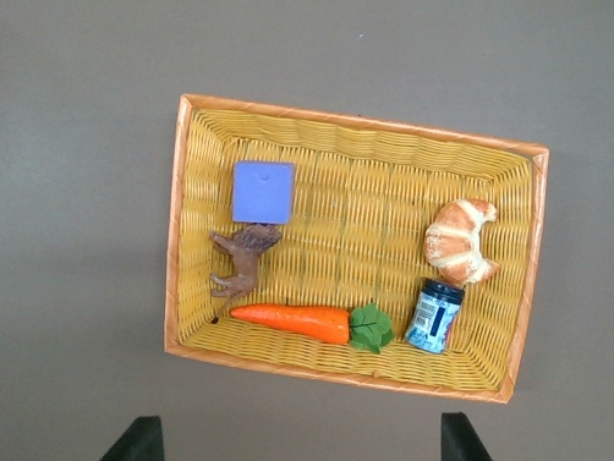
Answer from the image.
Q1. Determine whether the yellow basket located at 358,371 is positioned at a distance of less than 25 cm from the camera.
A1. Nope.

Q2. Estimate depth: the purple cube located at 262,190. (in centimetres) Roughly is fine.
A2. 50 cm.

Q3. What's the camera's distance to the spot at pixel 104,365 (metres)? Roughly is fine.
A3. 0.60 m.

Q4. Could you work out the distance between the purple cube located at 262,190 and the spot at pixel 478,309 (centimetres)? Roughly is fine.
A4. 29 cm.

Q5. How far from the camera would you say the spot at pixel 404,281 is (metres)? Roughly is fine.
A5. 0.56 m.

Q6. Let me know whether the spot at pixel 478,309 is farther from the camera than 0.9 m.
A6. Nope.

